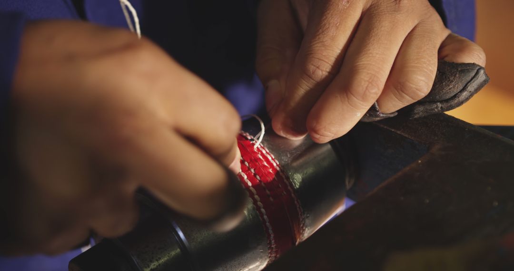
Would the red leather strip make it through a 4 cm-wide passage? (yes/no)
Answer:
yes
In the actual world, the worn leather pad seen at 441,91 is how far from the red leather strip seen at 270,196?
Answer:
roughly 10.7 cm
